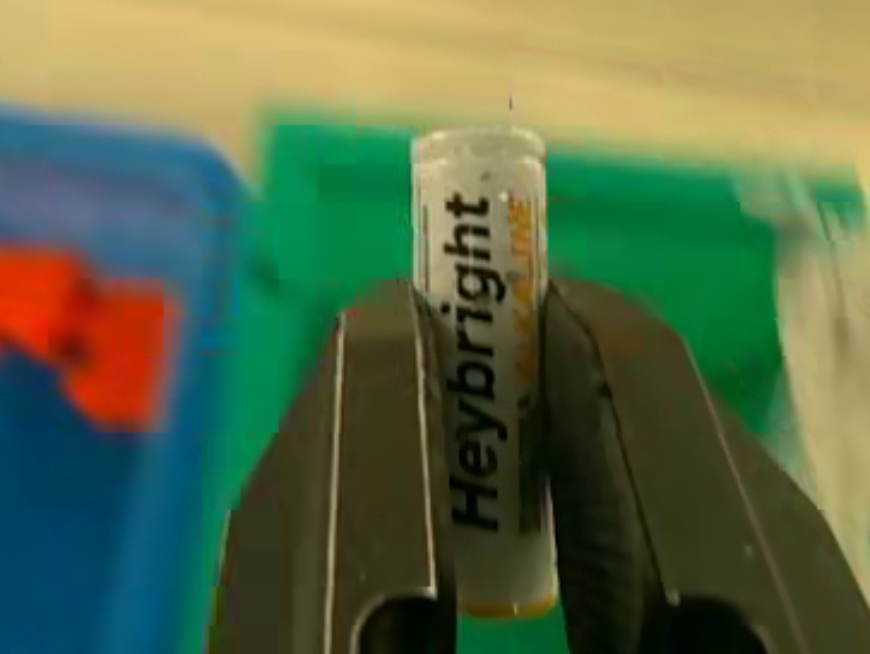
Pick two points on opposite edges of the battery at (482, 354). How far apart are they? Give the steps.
True size ≈ 4.5 cm
Endpoints: (477, 128), (489, 614)
Apparent size = √((489 − 477)² + (614 − 128)²) = 486 px
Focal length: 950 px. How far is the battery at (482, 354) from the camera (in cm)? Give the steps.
Distance = focal length × true size ÷ apparent size = 950 × 4.5 ÷ 486 = 8.8 cm
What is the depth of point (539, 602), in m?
0.086
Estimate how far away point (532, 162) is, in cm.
9.3
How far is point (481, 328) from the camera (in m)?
0.087
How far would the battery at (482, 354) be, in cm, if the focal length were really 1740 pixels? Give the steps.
Distance = focal length × true size ÷ apparent size = 1740 × 4.5 ÷ 486 = 16.1 cm
